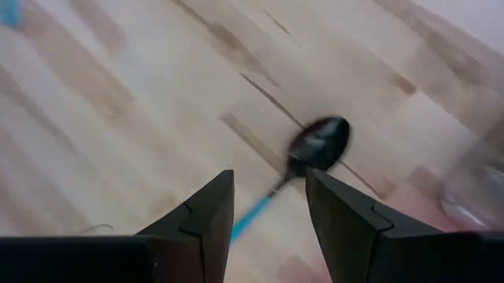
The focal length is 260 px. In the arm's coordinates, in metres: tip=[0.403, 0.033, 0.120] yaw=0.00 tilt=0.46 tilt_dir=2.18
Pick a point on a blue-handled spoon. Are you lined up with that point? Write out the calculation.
Blue-handled spoon: at (310, 153)
Where the gripper would land: (299, 163)
Error right in the picture: about 0.009 m
Error up in the picture: about 0.009 m
Picture right, in the arm's axes = (cos(yaw), sin(yaw)) = (cos(0.00), sin(0.00)) = (1.000, 0.000)
Picture up, in the arm's axes = (-sin(yaw), cos(yaw)) = (0.000, 1.000)
Move = error right * picture right + error up * picture up = 0.009 * (1.000, 0.000) + 0.009 * (0.000, 1.000) = (0.009, 0.009) m
Goal = tip + move = (0.403, 0.033) + (0.009, 0.009) = (0.412, 0.042) m
Length of the move = sqrt(0.009^2 + 0.009^2) = 0.013 m
Lined up (within 0.02 m)? 0.013 < 0.02, so yes
